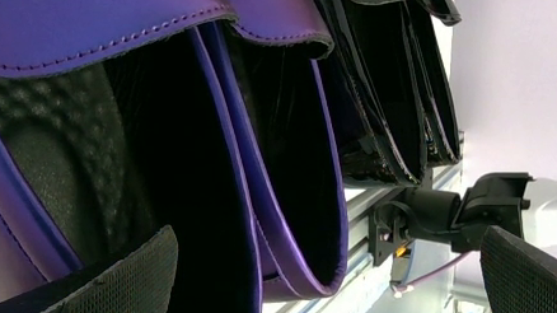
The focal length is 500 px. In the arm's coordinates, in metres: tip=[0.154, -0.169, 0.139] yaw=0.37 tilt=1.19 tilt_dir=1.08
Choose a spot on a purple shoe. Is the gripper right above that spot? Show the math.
Purple shoe: at (309, 223)
Where the gripper would land: (109, 193)
Gap right in the picture ≈ 0.085 m
Gap up in the picture ≈ -0.031 m
Picture right, in the arm's axes = (cos(yaw), sin(yaw)) = (cos(0.37), sin(0.37)) = (0.932, 0.362)
Picture up, in the arm's axes = (-sin(yaw), cos(yaw)) = (-0.362, 0.932)
Move = gap right × picture right + gap up × picture up = 0.085 × (0.932, 0.362) + (-0.031) × (-0.362, 0.932) = (0.090, 0.002) m
Target = tip + move = (0.154, -0.169) + (0.090, 0.002) = (0.244, -0.167) m
Length of the move = √(0.090² + 0.002²) = 0.090 m
Lined up (within 0.02 m)? 0.090 ≥ 0.02, so no
